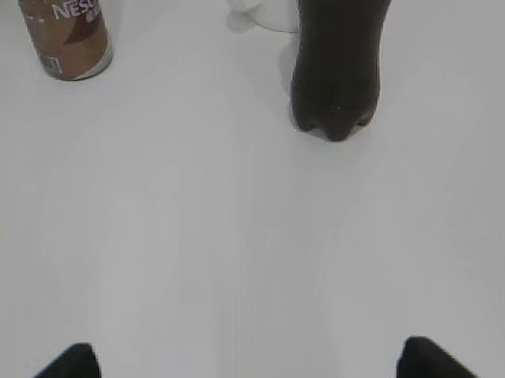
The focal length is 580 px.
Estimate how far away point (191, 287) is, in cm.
33.2
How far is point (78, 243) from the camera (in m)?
0.353
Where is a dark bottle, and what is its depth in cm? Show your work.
Pixel: (334, 82)
Endpoints: (297, 65), (379, 71)
Apparent span = √((379 - 297)² + (71 - 65)²) = 82 px
Real span ≈ 5.1 cm
Distance = focal length · real span / apparent span = 580 · 5.1 / 82 = 36.1 cm
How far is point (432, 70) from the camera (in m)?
0.438
